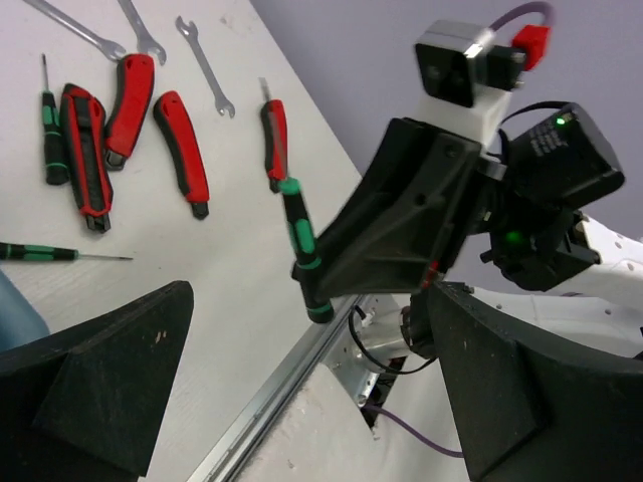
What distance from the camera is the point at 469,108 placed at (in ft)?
0.74

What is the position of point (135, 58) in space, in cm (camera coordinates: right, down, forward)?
(-21.6, -21.4, 44.3)

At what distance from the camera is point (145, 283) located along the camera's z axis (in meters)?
0.39

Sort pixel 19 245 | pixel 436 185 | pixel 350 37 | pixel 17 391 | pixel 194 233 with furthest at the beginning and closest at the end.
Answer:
1. pixel 350 37
2. pixel 194 233
3. pixel 19 245
4. pixel 436 185
5. pixel 17 391

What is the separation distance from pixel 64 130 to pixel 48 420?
0.38 metres

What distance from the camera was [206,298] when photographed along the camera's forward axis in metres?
0.43

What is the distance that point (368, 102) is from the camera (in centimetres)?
71.2

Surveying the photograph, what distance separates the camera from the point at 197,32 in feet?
1.85

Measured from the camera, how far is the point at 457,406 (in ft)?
0.39

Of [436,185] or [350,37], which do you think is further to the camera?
[350,37]

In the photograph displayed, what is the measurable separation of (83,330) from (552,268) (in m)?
0.33

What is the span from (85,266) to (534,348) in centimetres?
37.5

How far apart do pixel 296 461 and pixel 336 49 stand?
0.65 m

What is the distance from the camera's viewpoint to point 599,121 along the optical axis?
0.56 meters

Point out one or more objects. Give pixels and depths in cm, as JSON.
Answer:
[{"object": "thin green-handled screwdriver", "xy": [40, 252], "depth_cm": 32.2}]

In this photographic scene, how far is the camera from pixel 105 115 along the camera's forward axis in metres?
0.40

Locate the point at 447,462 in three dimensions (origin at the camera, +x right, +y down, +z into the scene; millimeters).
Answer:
(197, 344, 619)

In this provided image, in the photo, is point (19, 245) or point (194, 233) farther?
point (194, 233)
